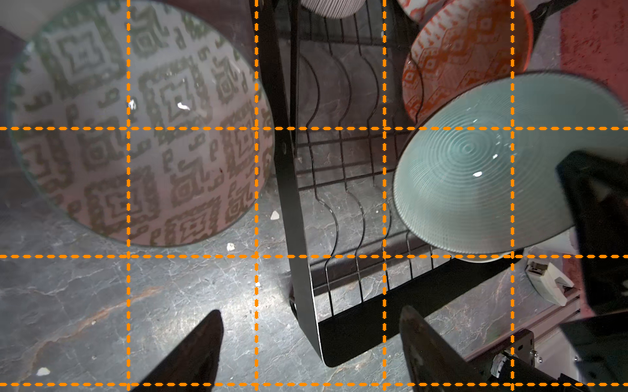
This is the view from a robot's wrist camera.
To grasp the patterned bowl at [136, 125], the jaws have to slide left.
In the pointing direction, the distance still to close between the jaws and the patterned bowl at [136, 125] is 9 cm.
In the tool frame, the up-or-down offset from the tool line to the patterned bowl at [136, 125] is 6 cm up.
